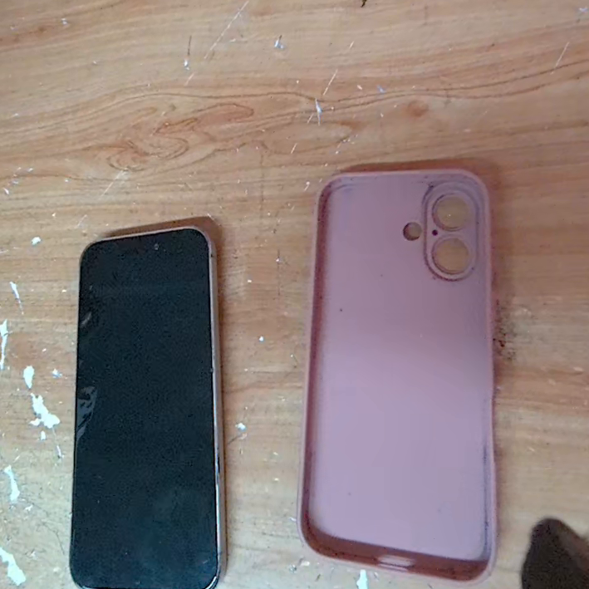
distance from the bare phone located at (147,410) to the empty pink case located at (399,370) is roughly 112 millimetres
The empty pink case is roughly 75 millimetres across.
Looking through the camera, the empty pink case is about 232 millimetres away.
